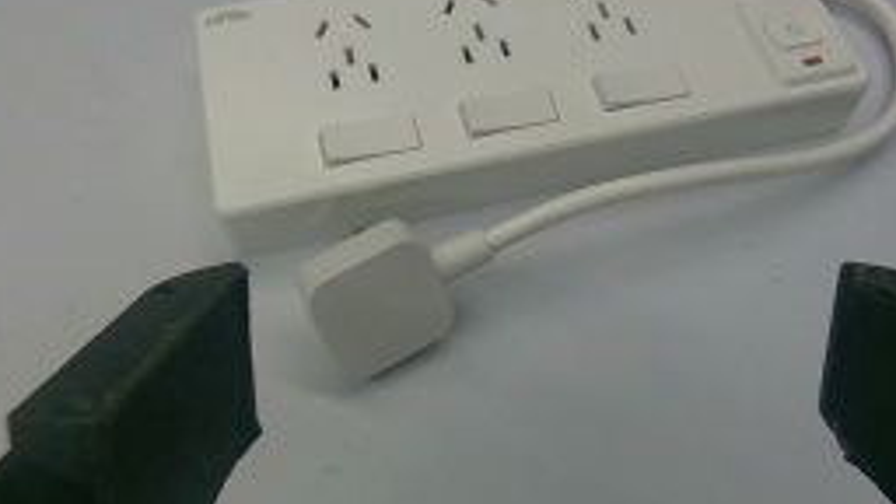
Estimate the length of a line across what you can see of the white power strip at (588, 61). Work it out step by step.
Actual span ≈ 20.8 cm
Edge pixels: (209, 134), (828, 15)
Span in the image = sqrt((828 - 209)^2 + (134 - 15)^2) = 630 px
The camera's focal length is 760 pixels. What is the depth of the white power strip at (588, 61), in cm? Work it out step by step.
Distance from the camera = focal length * actual span / span in the image = 760 * 20.8 / 630 = 25.1 cm
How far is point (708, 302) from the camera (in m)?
0.234
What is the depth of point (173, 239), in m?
0.244
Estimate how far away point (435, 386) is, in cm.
22.0
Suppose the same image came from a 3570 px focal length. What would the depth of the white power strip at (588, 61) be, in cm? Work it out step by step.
Distance from the camera = focal length * actual span / span in the image = 3570 * 20.8 / 630 = 117.9 cm
